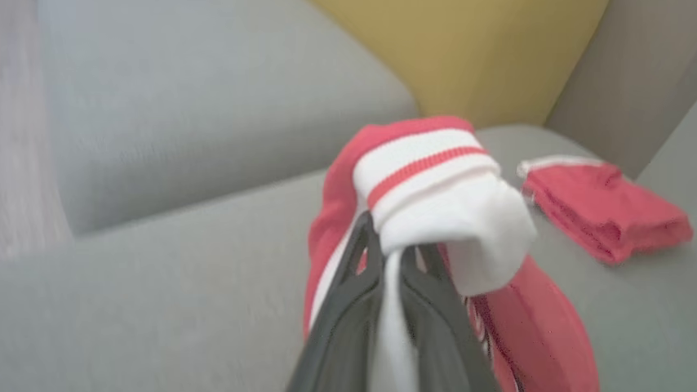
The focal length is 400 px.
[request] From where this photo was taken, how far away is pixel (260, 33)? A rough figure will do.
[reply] Close to 76 centimetres.
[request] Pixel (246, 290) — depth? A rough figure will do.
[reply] Somewhere near 34 centimetres.
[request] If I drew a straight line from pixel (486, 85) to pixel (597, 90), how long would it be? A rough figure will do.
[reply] About 29 centimetres apart.
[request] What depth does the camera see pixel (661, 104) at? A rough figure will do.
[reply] The depth is 68 centimetres.
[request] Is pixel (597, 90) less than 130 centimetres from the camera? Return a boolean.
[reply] true
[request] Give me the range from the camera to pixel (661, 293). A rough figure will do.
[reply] The depth is 40 centimetres.
